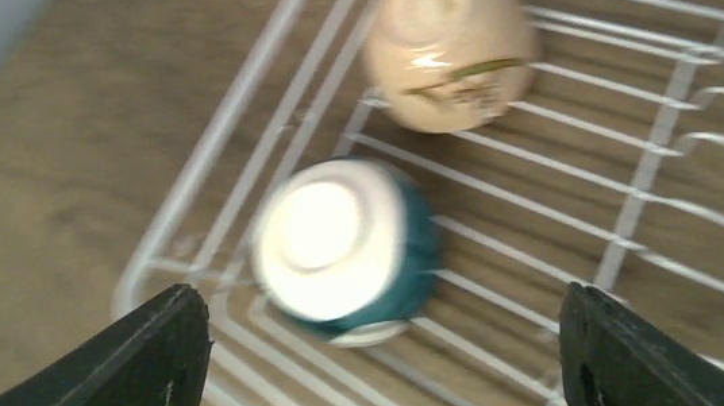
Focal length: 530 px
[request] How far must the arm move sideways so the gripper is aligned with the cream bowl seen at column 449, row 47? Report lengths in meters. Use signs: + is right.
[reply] 0.039
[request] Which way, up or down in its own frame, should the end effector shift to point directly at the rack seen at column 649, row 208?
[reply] down
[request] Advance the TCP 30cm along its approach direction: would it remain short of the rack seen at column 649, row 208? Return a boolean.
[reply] False
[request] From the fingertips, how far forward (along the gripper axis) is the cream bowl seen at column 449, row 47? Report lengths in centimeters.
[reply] 23.1
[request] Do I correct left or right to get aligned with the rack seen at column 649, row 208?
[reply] right
